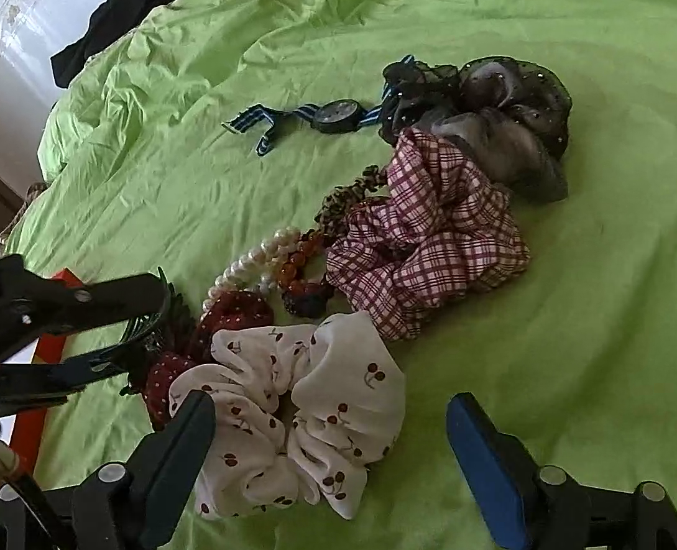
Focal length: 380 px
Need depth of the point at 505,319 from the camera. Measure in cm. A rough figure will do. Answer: Approximately 14 cm.
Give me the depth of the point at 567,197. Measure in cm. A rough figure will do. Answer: 15 cm.
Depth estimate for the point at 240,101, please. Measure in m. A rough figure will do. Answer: About 0.41 m.
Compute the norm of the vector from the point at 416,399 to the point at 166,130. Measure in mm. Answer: Around 529 mm, point to point.
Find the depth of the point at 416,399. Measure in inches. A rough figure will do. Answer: 5 in, roughly.
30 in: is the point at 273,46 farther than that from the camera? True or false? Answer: false
